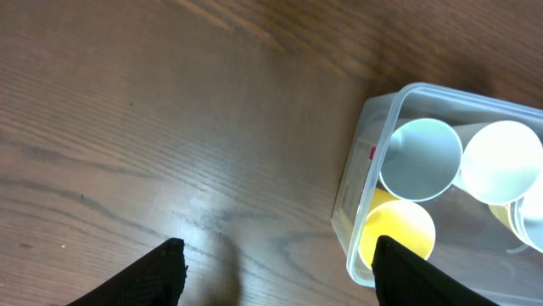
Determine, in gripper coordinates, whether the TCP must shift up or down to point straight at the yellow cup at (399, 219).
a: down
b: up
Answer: a
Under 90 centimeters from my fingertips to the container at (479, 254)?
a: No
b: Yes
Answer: b
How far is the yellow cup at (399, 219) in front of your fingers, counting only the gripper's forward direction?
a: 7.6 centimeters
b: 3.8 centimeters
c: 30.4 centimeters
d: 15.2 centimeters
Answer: d
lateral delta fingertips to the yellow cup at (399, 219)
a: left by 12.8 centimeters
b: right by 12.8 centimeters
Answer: b
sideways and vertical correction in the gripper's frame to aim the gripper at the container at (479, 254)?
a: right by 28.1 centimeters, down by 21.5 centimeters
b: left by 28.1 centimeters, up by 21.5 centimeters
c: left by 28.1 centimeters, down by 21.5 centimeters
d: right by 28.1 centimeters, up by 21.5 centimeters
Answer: a
